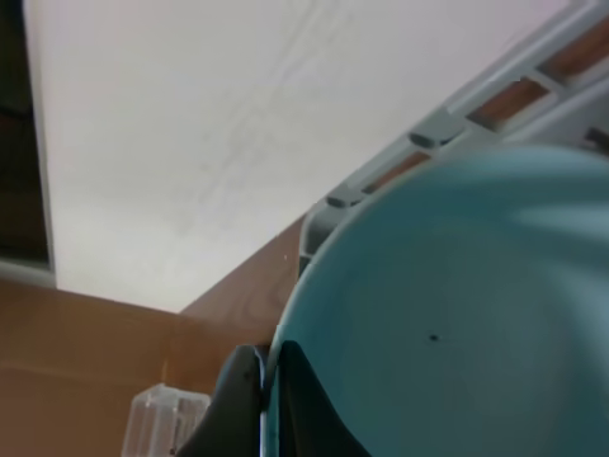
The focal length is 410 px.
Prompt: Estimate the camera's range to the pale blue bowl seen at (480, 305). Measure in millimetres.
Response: ~132 mm

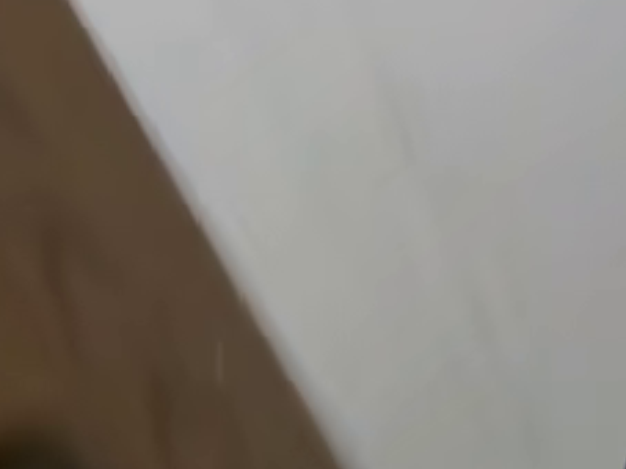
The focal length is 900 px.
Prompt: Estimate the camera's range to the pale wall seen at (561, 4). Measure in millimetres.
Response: ~396 mm

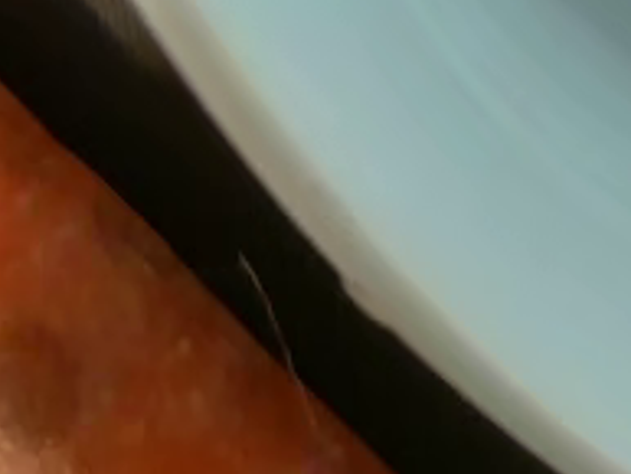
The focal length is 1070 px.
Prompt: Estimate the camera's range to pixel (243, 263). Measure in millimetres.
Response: ~85 mm

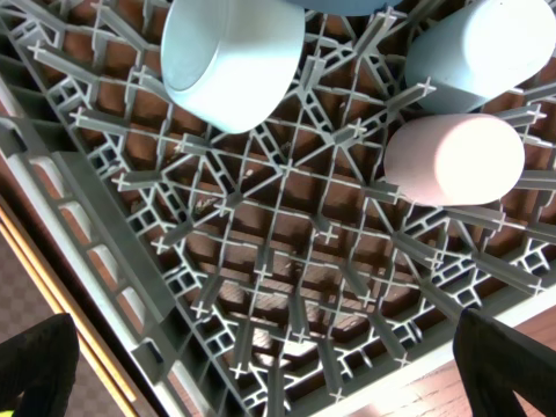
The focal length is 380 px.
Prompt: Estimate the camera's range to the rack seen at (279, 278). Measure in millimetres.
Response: ~356 mm

